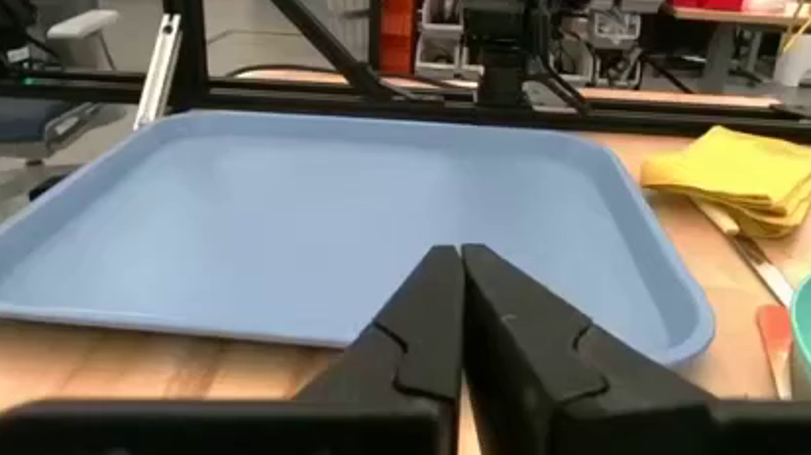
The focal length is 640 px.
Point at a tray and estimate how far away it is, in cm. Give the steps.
Pixel: (244, 228)
Edge pixels: (16, 215), (672, 249)
Apparent size = sqrt((672 - 16)^2 + (249 - 215)^2) = 657 px
True size ≈ 44.8 cm
Depth = focal length * true size / apparent size = 640 * 44.8 / 657 = 43.6 cm
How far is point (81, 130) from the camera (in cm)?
184.7
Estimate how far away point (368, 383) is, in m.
0.061
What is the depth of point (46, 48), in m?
0.781
